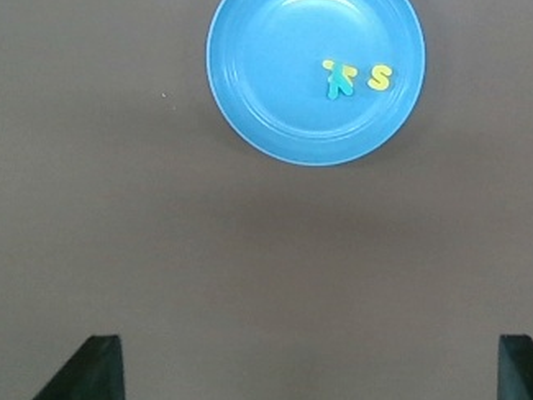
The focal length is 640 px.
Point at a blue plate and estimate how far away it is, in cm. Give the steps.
Location: (317, 40)
Edges: (207, 57), (423, 57)
Size in the image = 423 - 207 = 216 px
Physical size ≈ 19.7 cm
Depth = focal length · physical size / size in the image = 640 · 19.7 / 216 = 58.4 cm
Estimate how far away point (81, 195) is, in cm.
61.9
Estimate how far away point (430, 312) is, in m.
0.652
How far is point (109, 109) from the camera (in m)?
0.605
